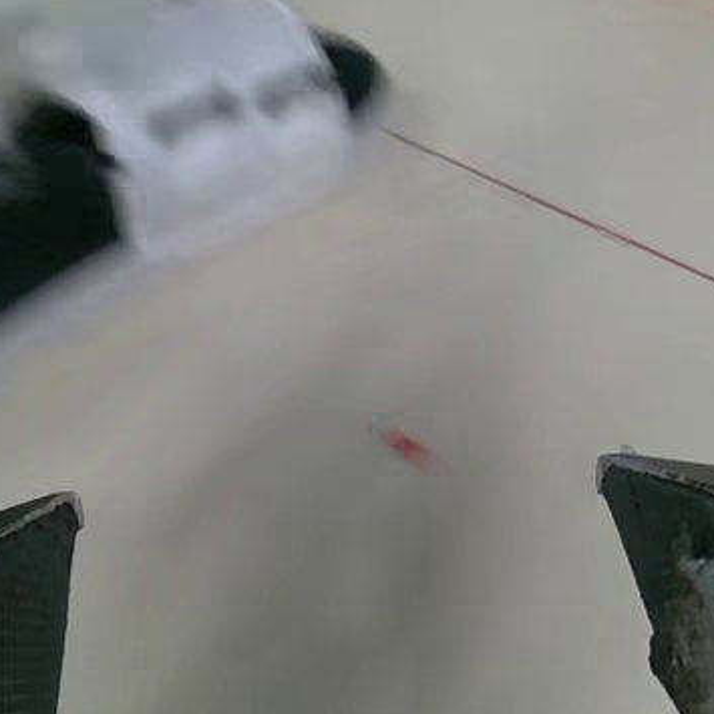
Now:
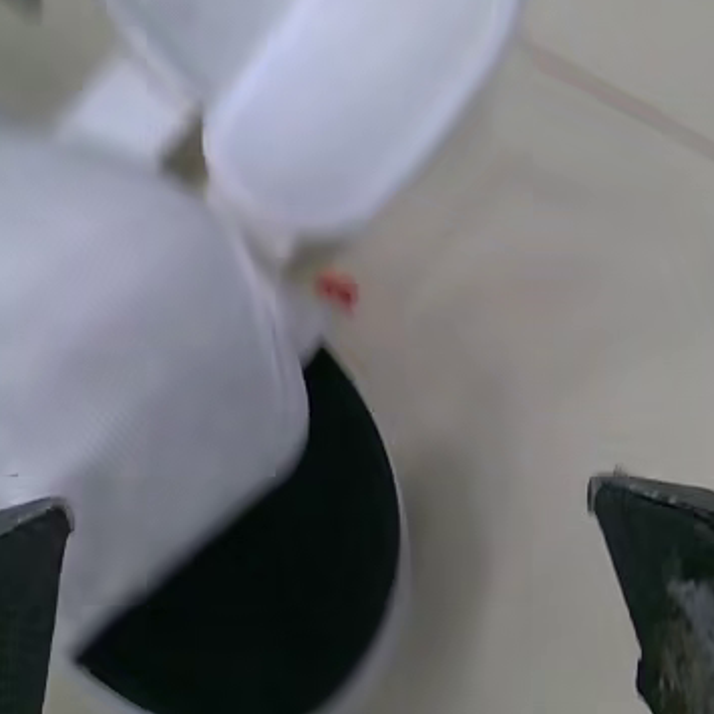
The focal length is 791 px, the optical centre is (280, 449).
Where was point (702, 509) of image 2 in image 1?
on the gripper
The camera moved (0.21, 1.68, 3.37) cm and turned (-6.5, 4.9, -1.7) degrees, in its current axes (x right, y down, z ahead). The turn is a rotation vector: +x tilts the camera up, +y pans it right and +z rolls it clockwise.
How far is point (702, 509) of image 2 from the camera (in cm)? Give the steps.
Same point in image 1: it moves with the camera, so can't triangulate
Depth by eye ~ 7.8 cm
